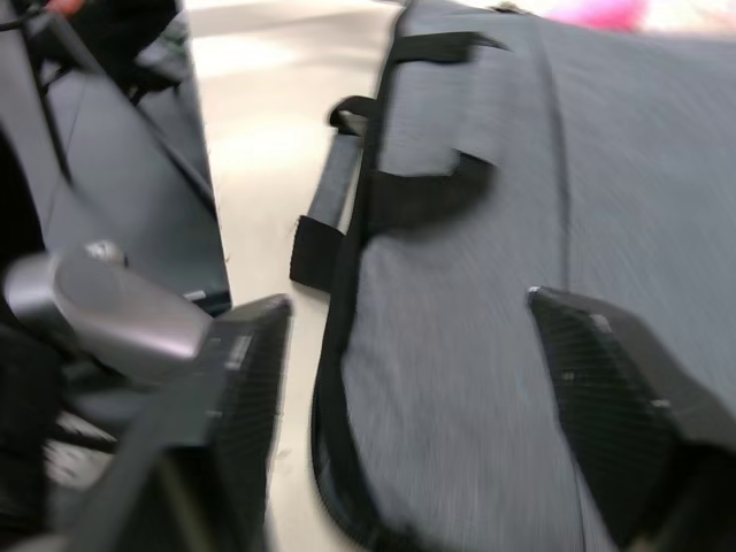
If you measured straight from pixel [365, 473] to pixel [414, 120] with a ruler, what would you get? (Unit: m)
0.183 m.
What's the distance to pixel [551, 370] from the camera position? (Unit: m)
0.097 m.
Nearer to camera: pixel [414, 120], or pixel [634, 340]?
Pixel [634, 340].
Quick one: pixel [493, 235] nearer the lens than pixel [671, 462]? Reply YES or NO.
NO.
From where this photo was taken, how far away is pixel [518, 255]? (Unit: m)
0.186 m.
